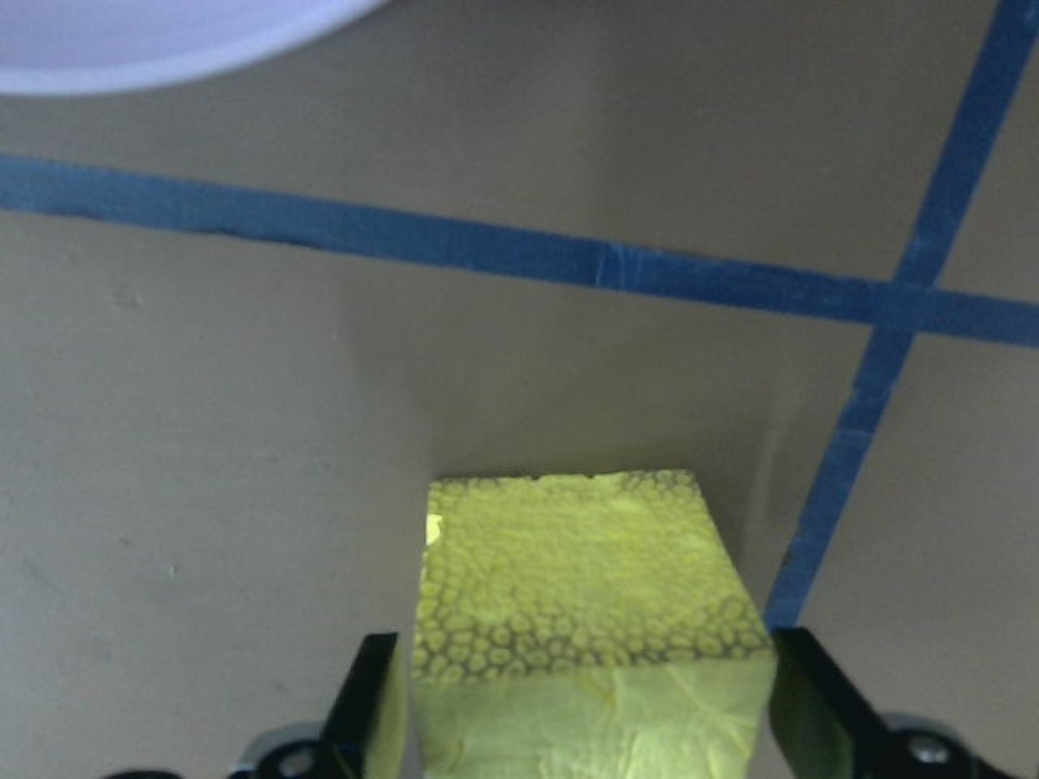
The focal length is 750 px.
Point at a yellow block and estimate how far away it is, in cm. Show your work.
Position in the image: (593, 645)
Opposite edges: (418, 624), (760, 624)
Apparent size = 760 − 418 = 342 px
Physical size ≈ 5.9 cm
Depth = focal length × physical size / apparent size = 750 × 5.9 / 342 = 12.9 cm
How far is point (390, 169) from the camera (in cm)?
14.0
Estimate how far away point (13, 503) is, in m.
0.166
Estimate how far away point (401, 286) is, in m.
0.150
